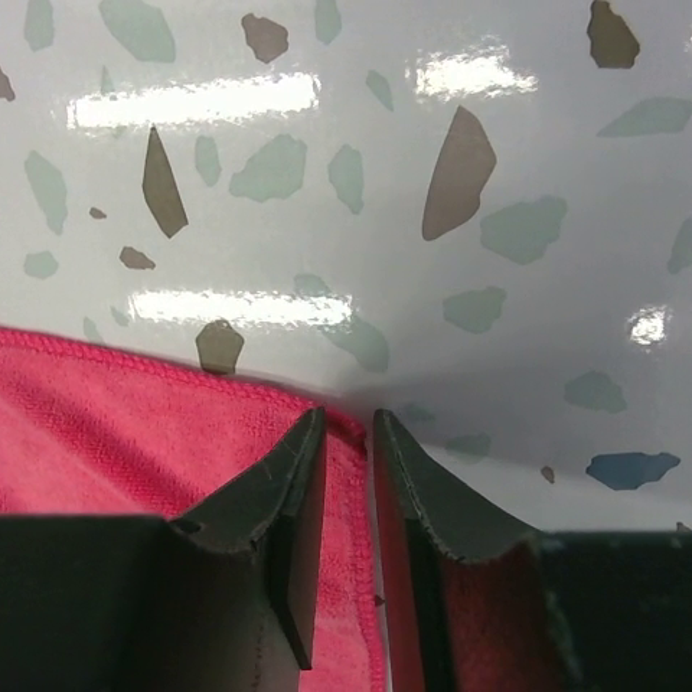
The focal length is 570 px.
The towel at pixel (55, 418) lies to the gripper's left.
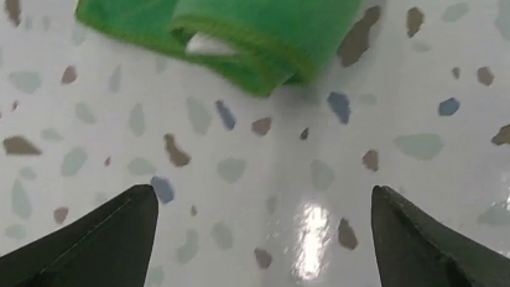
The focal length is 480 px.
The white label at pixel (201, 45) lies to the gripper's left.
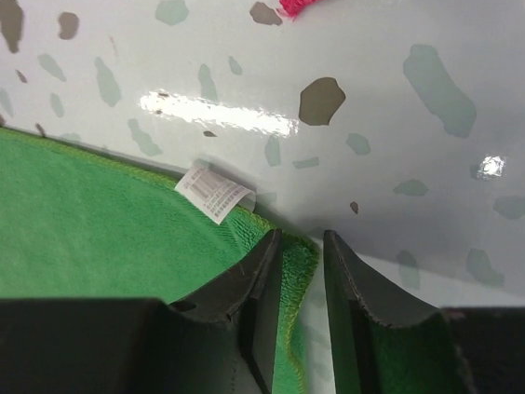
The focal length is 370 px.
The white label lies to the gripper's left.
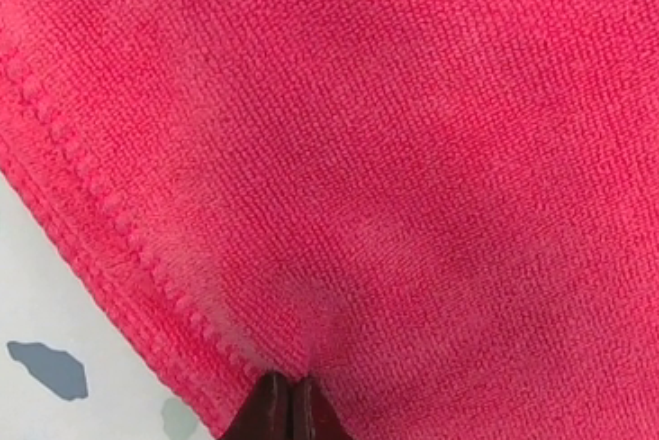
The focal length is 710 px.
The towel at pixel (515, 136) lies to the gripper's right.
